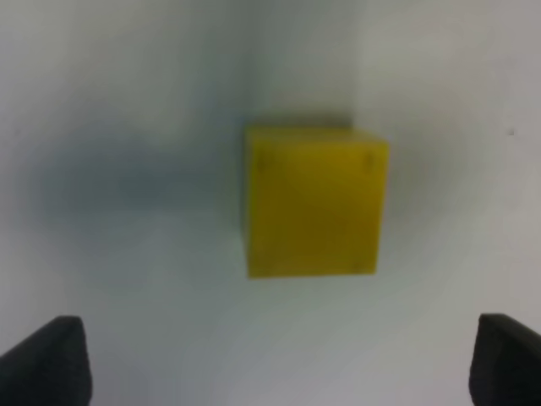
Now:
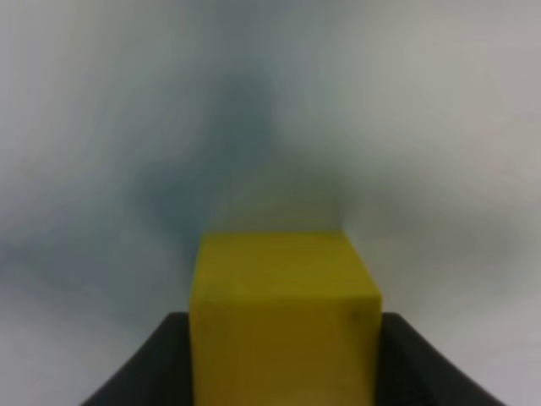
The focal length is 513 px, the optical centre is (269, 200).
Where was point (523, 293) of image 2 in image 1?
[488, 206]
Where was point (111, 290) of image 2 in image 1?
[163, 154]
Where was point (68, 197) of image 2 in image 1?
[143, 68]
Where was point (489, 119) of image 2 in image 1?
[483, 59]
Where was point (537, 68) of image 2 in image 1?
[523, 24]
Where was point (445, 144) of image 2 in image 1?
[448, 73]
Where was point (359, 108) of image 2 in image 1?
[387, 32]
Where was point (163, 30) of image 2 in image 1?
out of view
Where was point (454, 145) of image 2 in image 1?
[454, 75]
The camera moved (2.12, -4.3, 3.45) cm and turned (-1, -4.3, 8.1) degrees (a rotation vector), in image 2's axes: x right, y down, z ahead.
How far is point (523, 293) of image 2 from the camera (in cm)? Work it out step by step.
In image 1: (488, 206)
Lens distortion: small
Without the rotation = (488, 206) rotated by (1, 4.3, -8.1) degrees = (533, 162)
Shift in y = 162 - 293 = -131 px
Pixels from centre = 162 - 200 = -38 px
Depth = (focal length · move down - pixels from centre · move ahead) / shift = (513 · (-4.3) - (-38) · 3.45) / (-131) = (-2205.9 - (-131.1)) / (-131) = -2074.8 / (-131) = 15.8 cm
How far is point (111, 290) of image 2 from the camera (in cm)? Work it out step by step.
In image 1: (163, 154)
Lens distortion: small
Without the rotation = (163, 154) rotated by (1, 4.3, -8.1) degrees = (196, 158)
Shift in y = 158 - 290 = -132 px
Pixels from centre = 158 - 200 = -42 px
Depth = (focal length · move down - pixels from centre · move ahead) / shift = (513 · (-4.3) - (-42) · 3.45) / (-132) = (-2205.9 - (-144.9)) / (-132) = -2061 / (-132) = 15.6 cm
